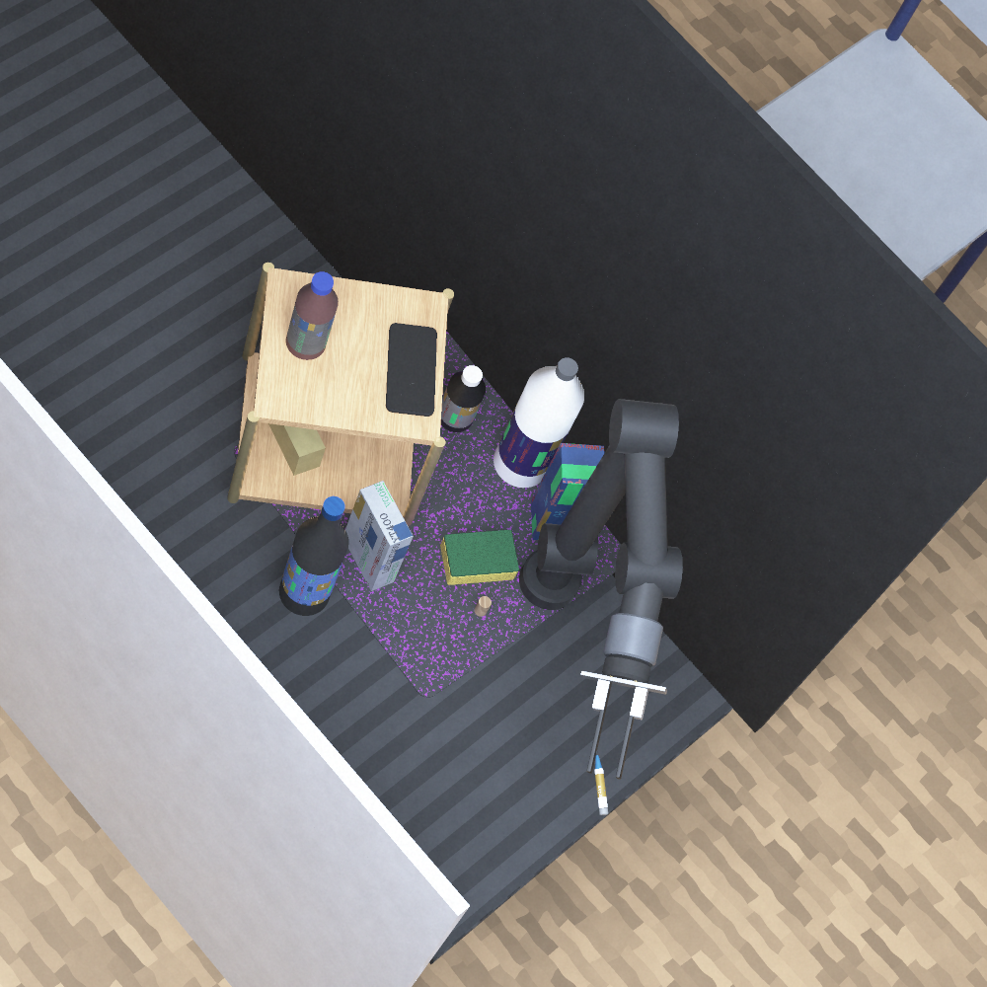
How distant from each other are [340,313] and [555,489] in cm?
40.9

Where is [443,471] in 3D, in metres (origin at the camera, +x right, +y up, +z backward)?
(-0.077, 0.034, -3.578)

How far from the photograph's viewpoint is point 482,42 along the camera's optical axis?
144.51 inches

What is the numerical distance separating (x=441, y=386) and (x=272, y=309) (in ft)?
0.872

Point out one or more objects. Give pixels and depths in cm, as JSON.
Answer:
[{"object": "phone", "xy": [411, 369], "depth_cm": 332.5}, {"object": "marker", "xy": [600, 787], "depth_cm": 306.5}]

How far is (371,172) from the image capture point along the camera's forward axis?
417.6cm

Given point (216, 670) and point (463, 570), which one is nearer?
point (216, 670)

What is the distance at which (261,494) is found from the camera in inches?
137.03

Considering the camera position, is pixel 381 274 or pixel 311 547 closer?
pixel 311 547

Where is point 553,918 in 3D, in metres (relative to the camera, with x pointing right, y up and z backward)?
(0.104, -0.737, -4.029)

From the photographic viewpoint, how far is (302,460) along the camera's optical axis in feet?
11.375

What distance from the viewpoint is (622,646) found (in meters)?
3.082

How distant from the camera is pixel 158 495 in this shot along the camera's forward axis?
346.3 centimetres

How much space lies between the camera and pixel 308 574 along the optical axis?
330.0cm

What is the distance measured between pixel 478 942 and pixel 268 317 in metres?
1.251

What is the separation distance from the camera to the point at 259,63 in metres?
4.268

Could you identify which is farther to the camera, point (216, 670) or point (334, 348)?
point (334, 348)

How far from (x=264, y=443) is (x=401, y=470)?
0.697 ft
